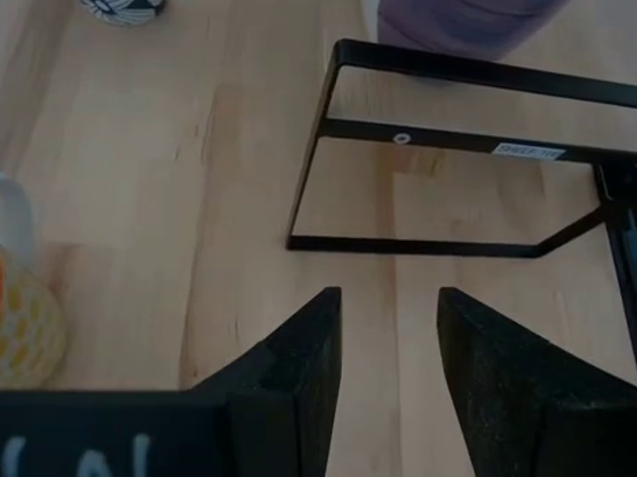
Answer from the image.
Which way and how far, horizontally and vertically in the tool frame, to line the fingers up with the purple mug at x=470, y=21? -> In the tool frame, pointing the fingers straight at the purple mug at x=470, y=21 calls for a shift of 29 millimeters to the right and 73 millimeters up.
